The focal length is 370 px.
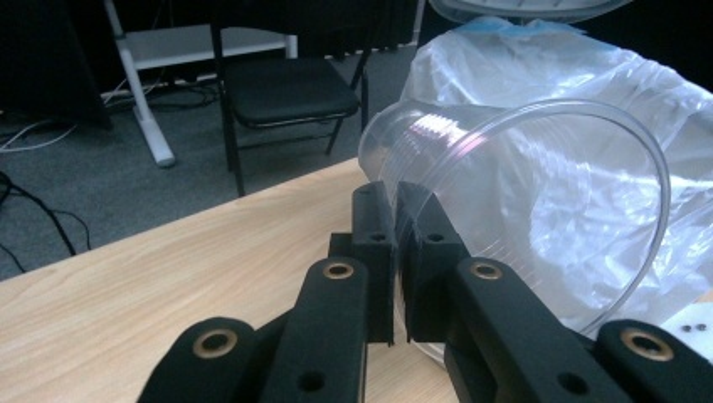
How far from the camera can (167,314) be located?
351 millimetres

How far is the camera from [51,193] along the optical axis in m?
1.295

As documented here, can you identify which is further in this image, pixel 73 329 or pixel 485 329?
pixel 73 329

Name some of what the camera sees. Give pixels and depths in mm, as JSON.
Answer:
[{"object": "bag-lined bin", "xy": [606, 76], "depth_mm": 296}, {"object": "tabletop", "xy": [167, 269], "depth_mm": 389}]

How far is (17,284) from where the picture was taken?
1.181ft

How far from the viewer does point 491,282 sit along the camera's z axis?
69 mm

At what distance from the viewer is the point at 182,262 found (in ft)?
1.305

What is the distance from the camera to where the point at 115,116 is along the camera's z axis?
1684 millimetres

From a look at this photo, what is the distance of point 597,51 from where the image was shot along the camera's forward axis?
0.984 feet

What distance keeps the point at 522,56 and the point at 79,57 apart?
4.759ft

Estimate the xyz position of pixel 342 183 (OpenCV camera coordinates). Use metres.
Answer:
(-0.021, -0.026, 0.523)

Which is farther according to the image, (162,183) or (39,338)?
(162,183)

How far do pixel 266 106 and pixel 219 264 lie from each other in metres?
0.697

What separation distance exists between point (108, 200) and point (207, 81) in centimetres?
98.1

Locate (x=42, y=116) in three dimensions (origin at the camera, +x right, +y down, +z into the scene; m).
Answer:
(-1.251, -0.341, 1.443)

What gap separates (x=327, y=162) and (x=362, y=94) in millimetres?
449

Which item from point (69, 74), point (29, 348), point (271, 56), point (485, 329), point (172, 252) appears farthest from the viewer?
point (271, 56)

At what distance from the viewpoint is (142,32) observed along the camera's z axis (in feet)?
4.870
